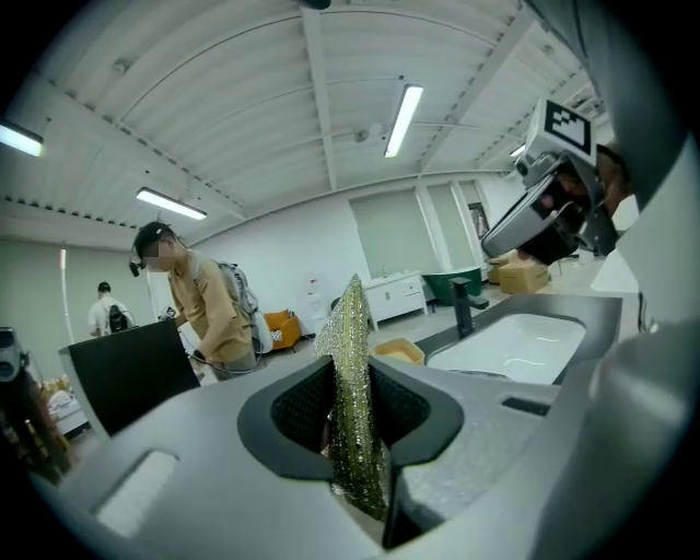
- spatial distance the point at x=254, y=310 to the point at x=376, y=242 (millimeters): 2751
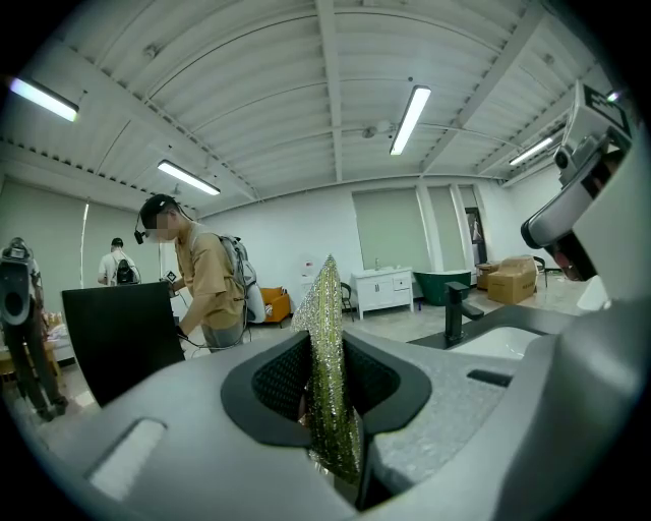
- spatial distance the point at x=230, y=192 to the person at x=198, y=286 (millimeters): 3258
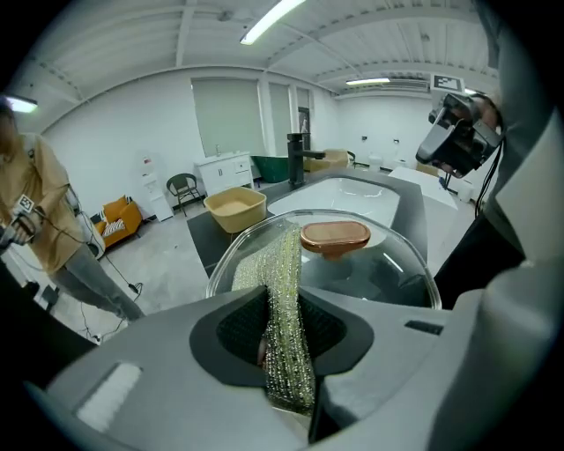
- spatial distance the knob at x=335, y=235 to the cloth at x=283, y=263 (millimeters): 58
